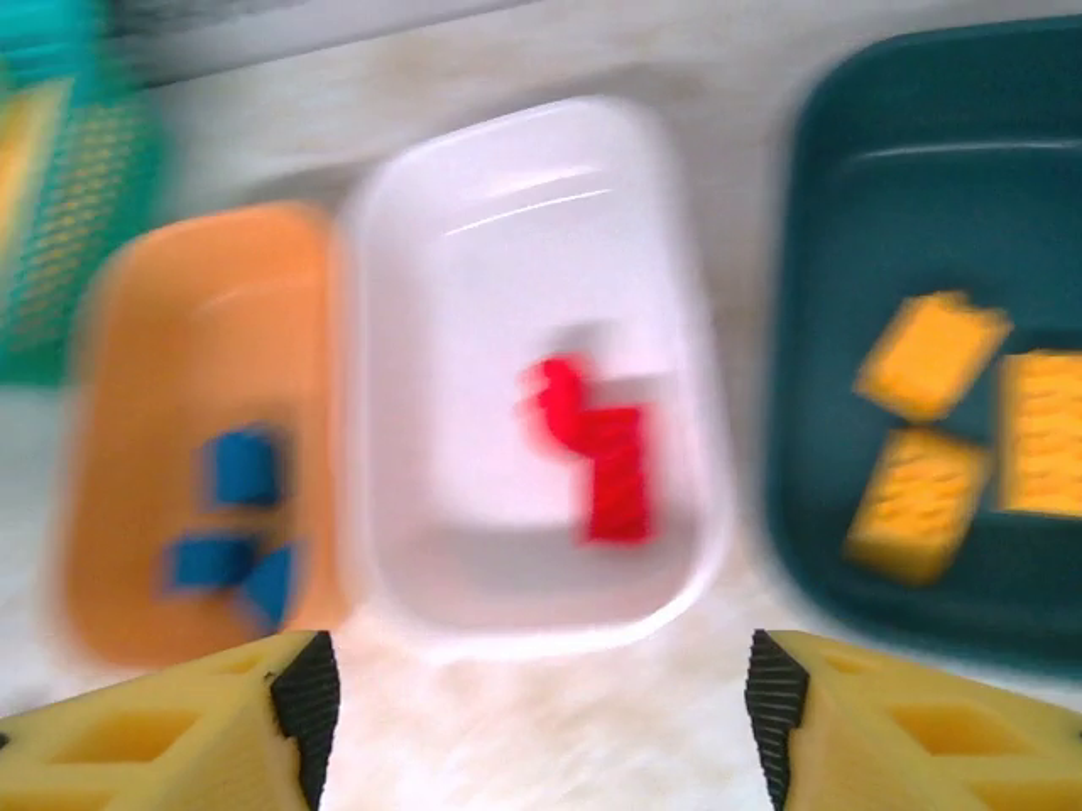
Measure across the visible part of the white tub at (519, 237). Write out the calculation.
True size ≈ 24.6 cm
Edges: (500, 119), (549, 653)
Size in pixels = √((549 - 500)² + (653 - 119)²) = 536 px
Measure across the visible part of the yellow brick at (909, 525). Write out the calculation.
True size ≈ 6.4 cm
Edges: (889, 577), (946, 436)
Size in pixels = √((946 - 889)² + (577 - 436)²) = 152 px
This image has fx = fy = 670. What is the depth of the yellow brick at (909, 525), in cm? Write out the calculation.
Distance from the camera = focal length · true size / size in pixels = 670 · 6.4 / 152 = 28.2 cm
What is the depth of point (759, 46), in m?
0.360
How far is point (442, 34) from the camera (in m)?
0.433
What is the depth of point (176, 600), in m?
0.387
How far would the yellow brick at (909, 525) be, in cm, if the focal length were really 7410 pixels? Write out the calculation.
Distance from the camera = focal length · true size / size in pixels = 7410 · 6.4 / 152 = 312.0 cm
